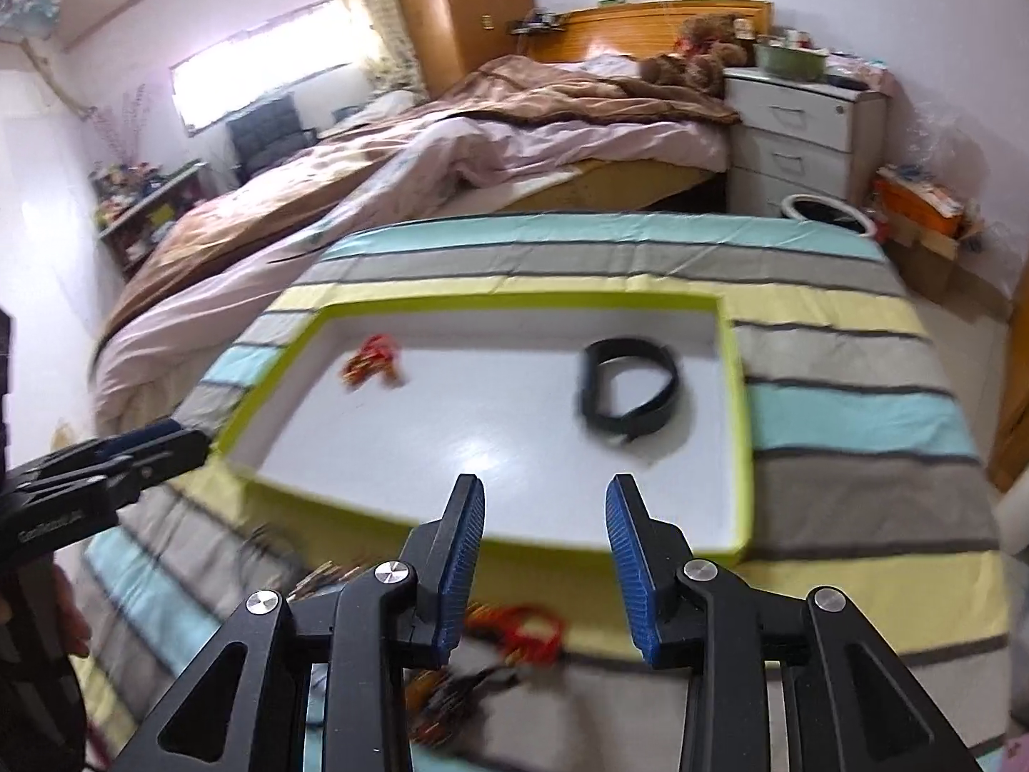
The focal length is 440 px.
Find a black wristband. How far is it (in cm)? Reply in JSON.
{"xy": [645, 418], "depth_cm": 19.9}
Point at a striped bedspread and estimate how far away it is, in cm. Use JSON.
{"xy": [872, 503], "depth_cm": 15.3}
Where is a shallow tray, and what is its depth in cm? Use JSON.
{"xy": [483, 399], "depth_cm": 24.5}
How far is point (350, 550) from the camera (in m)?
0.19
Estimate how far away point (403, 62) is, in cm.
215.5
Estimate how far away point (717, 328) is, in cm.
23.5
